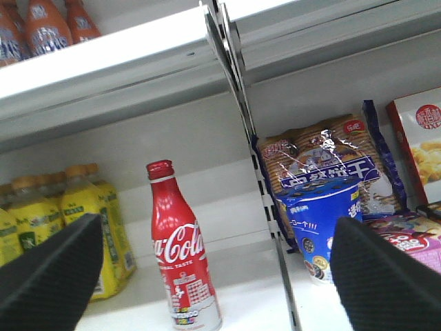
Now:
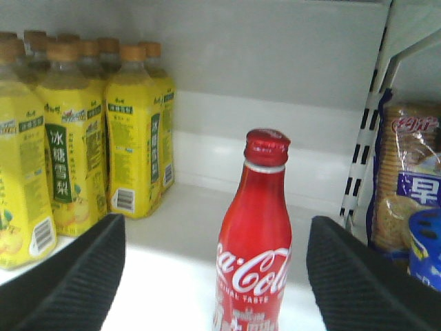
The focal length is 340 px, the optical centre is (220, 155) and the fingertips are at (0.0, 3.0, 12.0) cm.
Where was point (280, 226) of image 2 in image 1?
[182, 210]
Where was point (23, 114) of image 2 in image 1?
[1, 224]
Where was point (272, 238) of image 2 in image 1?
[179, 219]
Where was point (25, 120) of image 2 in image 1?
[3, 228]
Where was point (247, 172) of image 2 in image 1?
[153, 186]
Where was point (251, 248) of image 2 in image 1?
[168, 229]
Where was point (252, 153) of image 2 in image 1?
[151, 173]
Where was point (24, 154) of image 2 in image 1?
[5, 253]
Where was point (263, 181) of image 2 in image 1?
[162, 186]
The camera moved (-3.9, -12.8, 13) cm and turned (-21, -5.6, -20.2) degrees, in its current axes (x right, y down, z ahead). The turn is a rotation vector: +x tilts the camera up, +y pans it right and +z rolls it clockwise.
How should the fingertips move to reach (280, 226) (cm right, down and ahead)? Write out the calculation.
In image 1: (182, 210)
Lens distortion: small
Corrected for the turn = (182, 210) rotated by (21, 5.6, 20.2) degrees = (220, 76)
Shift in y = 76 - 226 = -150 px
Pixels from centre = 76 - 155 = -79 px
Depth = (focal length * move down - pixels from centre * move ahead) / shift = (340 * (-12.8) - (-79) * 13) / (-150) = (-4352 - (-1027)) / (-150) = -3325 / (-150) = 22.2 cm
Right of the camera = (x - centre x) * depth / focal length = (280 - 220) * 22.2 / 340 = 3.9 cm
Down from the camera = (y - centre y) * depth / focal length = (226 - 155) * 22.2 / 340 = 4.6 cm
From the fingertips = (right, down, depth) - fingertips = (3.9, 4.6, 22.2) - (0.0, 3.0, 12.0) = (3.9, 1.6, 10.2) cm
Would closing now pinch that exact spot? no
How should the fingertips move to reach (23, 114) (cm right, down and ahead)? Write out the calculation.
In image 1: (1, 224)
Lens distortion: small
Corrected for the turn = (1, 224) rotated by (21, 5.6, 20.2) degrees = (51, 27)
Shift in y = 27 - 114 = -87 px
Pixels from centre = 27 - 155 = -128 px
Depth = (focal length * move down - pixels from centre * move ahead) / shift = (340 * (-12.8) - (-128) * 13) / (-87) = (-4352 - (-1664)) / (-87) = -2688 / (-87) = 30.9 cm
Right of the camera: about -17.8 cm
Down from the camera: about -3.6 cm
From the fingertips = (right, down, depth) - fingertips = (-17.8, -3.6, 30.9) - (0.0, 3.0, 12.0) = (-17.8, -6.6, 18.9) cm
Would closing now pinch that exact spot? no
